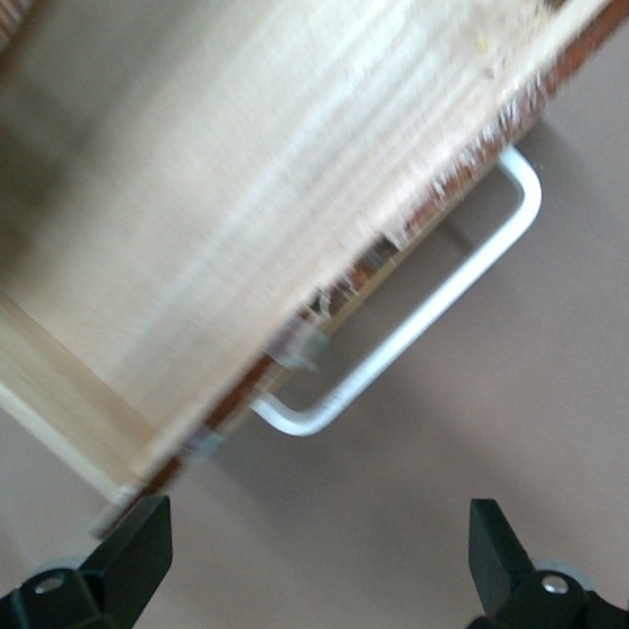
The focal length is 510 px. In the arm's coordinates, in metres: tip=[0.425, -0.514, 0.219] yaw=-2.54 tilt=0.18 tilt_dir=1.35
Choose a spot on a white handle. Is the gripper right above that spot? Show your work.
White handle: at (305, 422)
Spot straight below the gripper: (379, 338)
Error right in the picture ~ -0.025 m
Error up in the picture ~ -0.006 m
Picture right, in the arm's axes = (cos(yaw), sin(yaw)) = (cos(-2.54), sin(-2.54)) = (-0.824, -0.566)
Picture up, in the arm's axes = (-sin(yaw), cos(yaw)) = (0.566, -0.824)
Move = error right * picture right + error up * picture up = -0.025 * (-0.824, -0.566) + (-0.006) * (0.566, -0.824) = (0.017, 0.019) m
New position = tip + move = (0.425, -0.514) + (0.017, 0.019) = (0.442, -0.495) m
Distance to move = sqrt(0.017**2 + 0.019**2) = 0.025 m
Lined up (within 0.02 m)? 0.025 >= 0.02, so no
